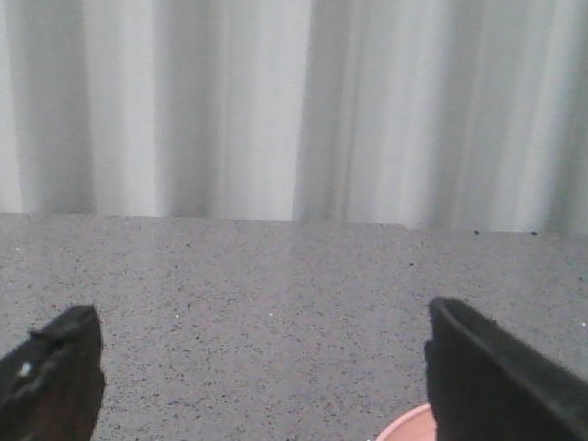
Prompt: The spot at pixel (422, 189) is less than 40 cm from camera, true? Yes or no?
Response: no

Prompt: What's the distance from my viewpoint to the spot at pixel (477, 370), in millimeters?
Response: about 97 mm

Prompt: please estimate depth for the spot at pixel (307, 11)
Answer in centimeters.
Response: about 61 cm

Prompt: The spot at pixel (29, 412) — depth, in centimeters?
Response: about 8 cm

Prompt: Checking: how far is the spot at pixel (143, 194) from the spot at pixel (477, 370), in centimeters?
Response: about 62 cm

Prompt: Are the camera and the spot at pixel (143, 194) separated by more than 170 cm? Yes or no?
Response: no

